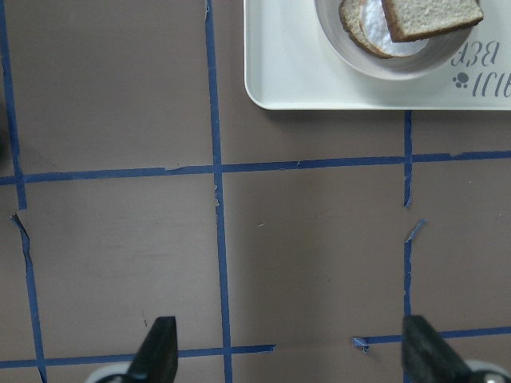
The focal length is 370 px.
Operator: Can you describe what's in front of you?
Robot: I see a brown surface marked into a grid with blue tape, with a white tray at the top holding a round dish of sliced bread, and dark gripper fingers at the bottom edge.
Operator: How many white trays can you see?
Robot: One white tray.
Operator: Find the gripper displacement, left-right and up-down in the camera view, that aligns it with the bread at (430, 13). Answer in a sentence.
Robot: Lining up the fingers on the bread at (430, 13) means moving them 6.9 inches to the right and 8.8 inches up.
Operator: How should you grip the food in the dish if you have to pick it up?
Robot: Gently, by its crust edges, without squashing it.
